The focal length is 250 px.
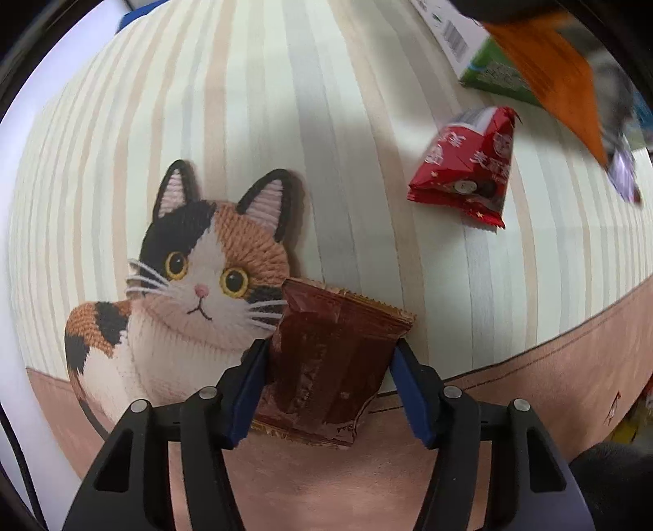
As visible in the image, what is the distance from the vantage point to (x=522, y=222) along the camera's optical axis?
4.22 inches

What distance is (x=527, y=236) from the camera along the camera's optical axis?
0.11 metres

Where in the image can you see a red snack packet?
(469, 167)

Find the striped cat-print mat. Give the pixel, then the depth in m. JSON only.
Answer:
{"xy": [244, 122], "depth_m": 0.110}

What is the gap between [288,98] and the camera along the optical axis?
0.11 m

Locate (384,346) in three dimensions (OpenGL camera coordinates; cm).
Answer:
(2.1, -3.2, -10.1)

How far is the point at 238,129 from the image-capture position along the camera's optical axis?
0.364ft

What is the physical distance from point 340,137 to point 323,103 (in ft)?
0.07

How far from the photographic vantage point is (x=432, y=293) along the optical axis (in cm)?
11.1

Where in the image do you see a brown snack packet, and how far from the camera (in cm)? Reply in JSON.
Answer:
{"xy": [330, 360], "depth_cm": 10.1}

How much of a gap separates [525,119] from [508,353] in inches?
5.63

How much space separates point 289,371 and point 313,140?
106 millimetres

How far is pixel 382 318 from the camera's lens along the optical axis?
0.326ft

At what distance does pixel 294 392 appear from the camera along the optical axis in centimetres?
10.2

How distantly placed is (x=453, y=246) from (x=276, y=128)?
10.3 cm

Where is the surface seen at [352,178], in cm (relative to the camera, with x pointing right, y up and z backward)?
(0.8, 4.1, -10.9)

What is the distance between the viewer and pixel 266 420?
104mm
